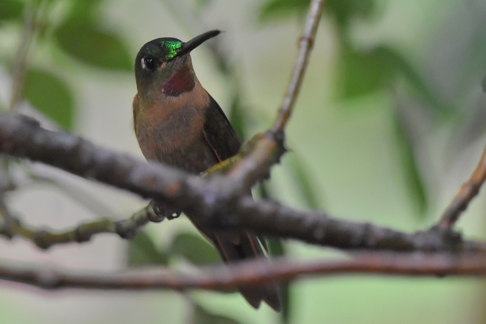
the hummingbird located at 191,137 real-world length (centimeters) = 10.3
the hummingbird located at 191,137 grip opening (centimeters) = 3.1
